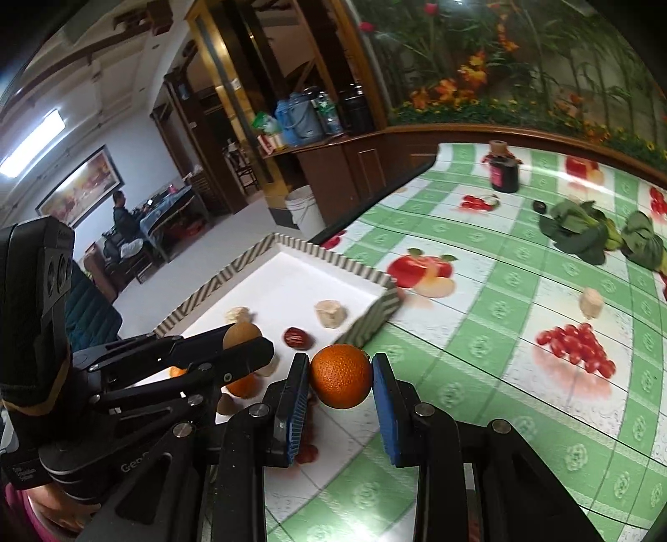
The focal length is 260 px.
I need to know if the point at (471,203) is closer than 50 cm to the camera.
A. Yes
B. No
A.
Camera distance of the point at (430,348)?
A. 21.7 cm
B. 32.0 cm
A.
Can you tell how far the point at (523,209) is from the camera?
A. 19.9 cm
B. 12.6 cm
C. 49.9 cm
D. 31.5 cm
D.
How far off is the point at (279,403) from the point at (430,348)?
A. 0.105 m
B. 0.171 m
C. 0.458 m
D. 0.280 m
B.
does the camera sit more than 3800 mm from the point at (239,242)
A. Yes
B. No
B.
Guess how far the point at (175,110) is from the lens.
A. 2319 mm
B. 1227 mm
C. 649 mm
A.
